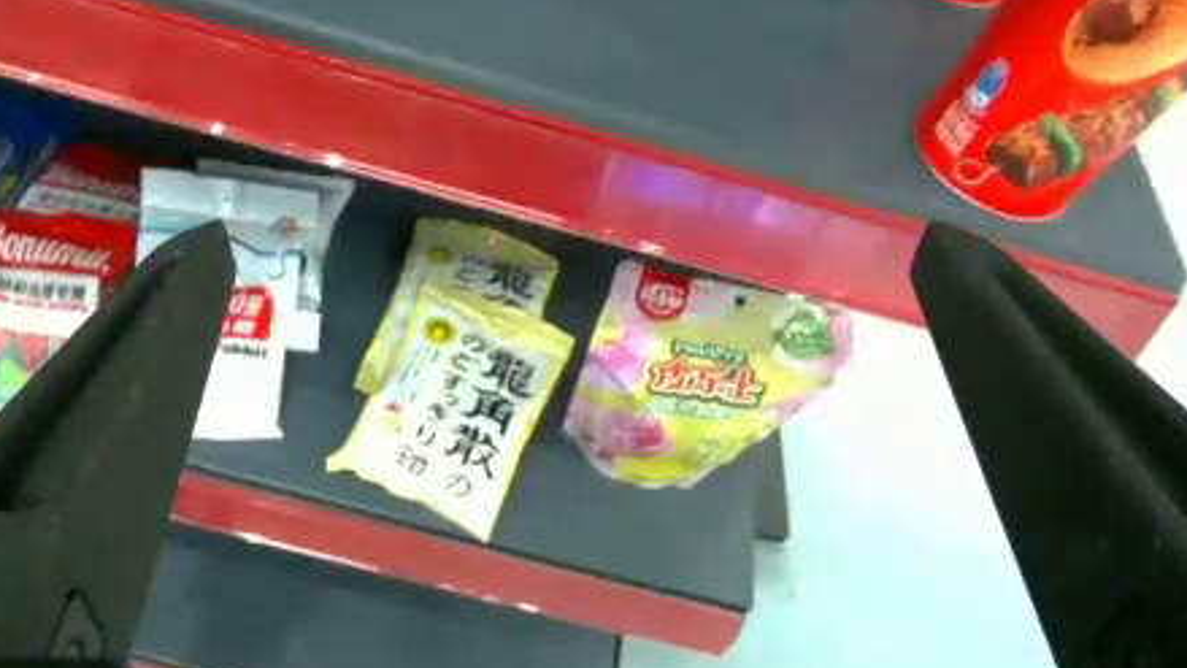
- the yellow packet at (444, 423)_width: 12.1 cm.
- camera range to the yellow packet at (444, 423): 68.9 cm.
